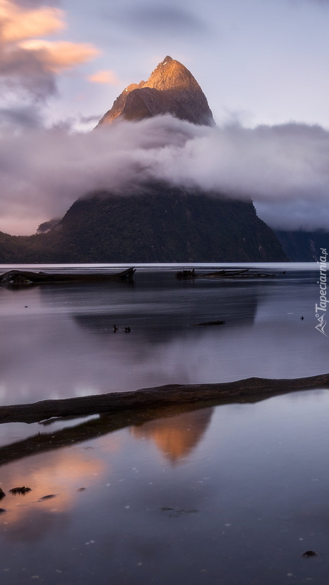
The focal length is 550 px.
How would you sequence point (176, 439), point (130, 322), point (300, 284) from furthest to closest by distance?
point (300, 284) > point (130, 322) > point (176, 439)

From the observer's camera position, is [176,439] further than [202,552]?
Yes

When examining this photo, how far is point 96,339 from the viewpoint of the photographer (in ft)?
70.2

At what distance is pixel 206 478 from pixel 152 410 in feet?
11.7

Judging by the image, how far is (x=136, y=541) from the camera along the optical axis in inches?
221

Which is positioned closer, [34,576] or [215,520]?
[34,576]

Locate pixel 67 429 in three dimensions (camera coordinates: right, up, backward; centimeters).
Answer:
(-165, -233, -941)

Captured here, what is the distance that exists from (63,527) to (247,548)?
6.34 ft

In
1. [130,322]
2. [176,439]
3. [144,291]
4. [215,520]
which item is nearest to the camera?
[215,520]

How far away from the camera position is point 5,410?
10055 millimetres

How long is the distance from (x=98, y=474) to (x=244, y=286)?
5682 cm

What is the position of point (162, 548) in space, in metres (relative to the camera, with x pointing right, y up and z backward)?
(-0.02, -2.53, -5.49)

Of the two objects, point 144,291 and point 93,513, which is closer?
point 93,513

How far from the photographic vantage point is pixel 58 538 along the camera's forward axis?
18.6 ft

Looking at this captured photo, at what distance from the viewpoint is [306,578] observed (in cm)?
498

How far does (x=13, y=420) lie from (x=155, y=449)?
2.97m

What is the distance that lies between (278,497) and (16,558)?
305 cm

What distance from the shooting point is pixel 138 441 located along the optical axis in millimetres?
8680

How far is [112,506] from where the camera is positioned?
6340mm

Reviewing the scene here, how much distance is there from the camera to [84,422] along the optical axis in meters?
9.83

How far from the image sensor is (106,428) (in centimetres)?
948

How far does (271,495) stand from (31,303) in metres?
36.5

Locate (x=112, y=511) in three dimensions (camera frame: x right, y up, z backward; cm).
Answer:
(-59, -245, -622)
